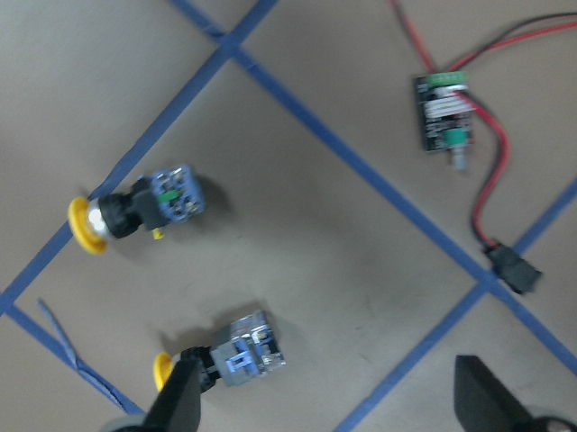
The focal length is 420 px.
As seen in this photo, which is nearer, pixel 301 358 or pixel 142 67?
pixel 142 67

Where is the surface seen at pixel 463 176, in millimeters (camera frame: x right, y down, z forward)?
(121, -29, 292)

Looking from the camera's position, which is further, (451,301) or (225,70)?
(451,301)

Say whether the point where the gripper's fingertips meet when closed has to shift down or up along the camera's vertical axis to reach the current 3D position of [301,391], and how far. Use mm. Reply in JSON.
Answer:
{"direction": "down", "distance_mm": 70}

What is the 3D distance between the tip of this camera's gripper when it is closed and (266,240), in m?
0.142

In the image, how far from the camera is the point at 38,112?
0.280 meters

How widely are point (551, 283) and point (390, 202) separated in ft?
0.434

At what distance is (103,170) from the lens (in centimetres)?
28.5

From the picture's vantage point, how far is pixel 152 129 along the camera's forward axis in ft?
0.929

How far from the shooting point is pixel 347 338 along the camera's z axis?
0.302 m

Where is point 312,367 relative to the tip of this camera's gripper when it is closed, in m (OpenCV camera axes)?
(0.003, 0.052, 0.143)

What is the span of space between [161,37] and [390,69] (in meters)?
0.155

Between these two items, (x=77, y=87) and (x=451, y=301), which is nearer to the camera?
(x=77, y=87)

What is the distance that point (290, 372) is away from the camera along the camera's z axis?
0.303m

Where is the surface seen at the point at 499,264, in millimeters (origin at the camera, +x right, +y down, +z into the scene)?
(144, 32, 288)

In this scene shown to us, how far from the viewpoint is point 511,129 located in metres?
0.290

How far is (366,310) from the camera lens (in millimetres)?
300

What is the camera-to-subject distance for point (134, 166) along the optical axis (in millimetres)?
285

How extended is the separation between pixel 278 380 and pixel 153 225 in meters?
0.143

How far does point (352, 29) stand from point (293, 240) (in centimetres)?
14.9

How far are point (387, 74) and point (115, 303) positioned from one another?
0.246 m

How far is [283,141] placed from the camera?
0.286 metres

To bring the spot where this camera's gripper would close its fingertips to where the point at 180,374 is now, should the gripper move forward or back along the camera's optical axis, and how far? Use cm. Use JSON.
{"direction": "back", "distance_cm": 2.7}

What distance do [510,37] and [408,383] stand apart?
0.834 feet

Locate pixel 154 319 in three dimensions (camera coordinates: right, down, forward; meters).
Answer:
(-0.096, 0.072, 0.295)
